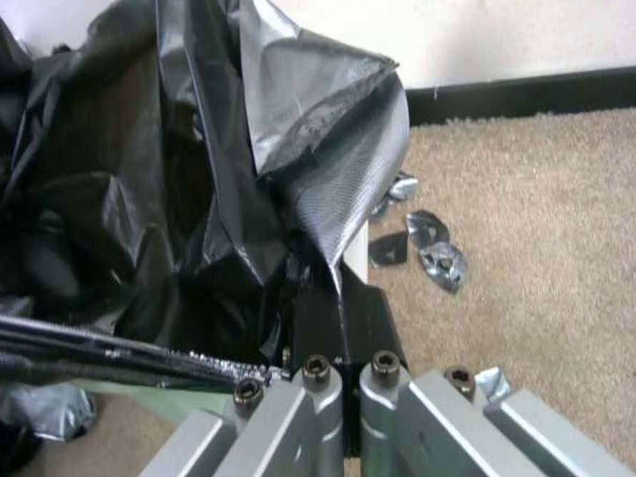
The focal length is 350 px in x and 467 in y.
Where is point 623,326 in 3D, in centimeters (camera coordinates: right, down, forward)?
(33.6, 7.3, 38.7)

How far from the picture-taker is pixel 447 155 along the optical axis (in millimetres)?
554

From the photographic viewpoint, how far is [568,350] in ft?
1.261

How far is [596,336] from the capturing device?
15.20 inches

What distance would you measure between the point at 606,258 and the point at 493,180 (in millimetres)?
151

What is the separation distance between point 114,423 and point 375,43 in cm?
53.2

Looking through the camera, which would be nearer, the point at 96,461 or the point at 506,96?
the point at 96,461

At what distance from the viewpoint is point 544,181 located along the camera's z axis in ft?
1.636

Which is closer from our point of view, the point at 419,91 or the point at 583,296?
the point at 583,296

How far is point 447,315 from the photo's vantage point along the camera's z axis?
0.428 m

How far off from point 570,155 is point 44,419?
2.452 ft

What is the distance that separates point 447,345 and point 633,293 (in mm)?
213

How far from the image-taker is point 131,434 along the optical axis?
0.414 metres

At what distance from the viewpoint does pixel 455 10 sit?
49.0 cm

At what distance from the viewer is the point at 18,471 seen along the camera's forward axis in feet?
1.337

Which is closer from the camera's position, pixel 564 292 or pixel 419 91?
pixel 564 292

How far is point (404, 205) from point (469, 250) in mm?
104

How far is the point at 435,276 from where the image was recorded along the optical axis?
45.4 cm

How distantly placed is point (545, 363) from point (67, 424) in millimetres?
557

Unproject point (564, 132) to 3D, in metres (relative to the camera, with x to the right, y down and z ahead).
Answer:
(0.373, -0.121, 0.536)

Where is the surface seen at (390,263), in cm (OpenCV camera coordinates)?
(9.8, 2.6, 47.8)
